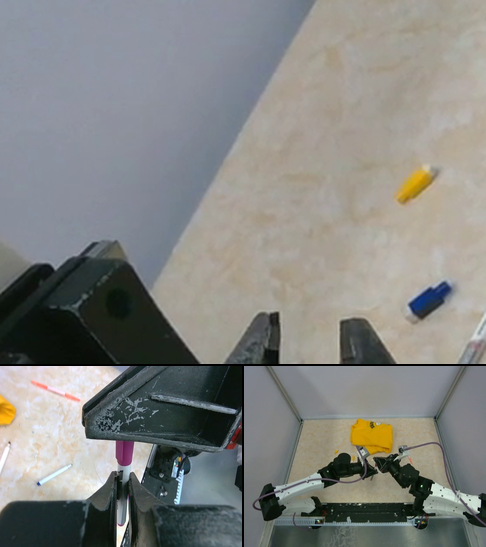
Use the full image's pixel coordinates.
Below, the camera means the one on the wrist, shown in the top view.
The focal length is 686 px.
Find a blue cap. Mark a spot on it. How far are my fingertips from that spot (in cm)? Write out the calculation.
Where the fingertips would meet: pixel (317, 338), depth ≈ 14.9 cm
Blue cap: pixel (429, 298), depth ≈ 50.6 cm
Forward = object depth − fingertip depth = 50.6 − 14.9 = 35.7 cm
Right of the fingertips ≈ 7.4 cm
Down from the fingertips ≈ 1.9 cm
Distance = √(forward² + right² + down²) = √(35.7² + 7.4² + 1.9²) = 36.5 cm
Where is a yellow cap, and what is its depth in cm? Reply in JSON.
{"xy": [417, 183], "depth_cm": 58.2}
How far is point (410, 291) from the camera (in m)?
0.54
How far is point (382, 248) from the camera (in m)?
0.58
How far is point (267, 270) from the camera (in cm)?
66.2
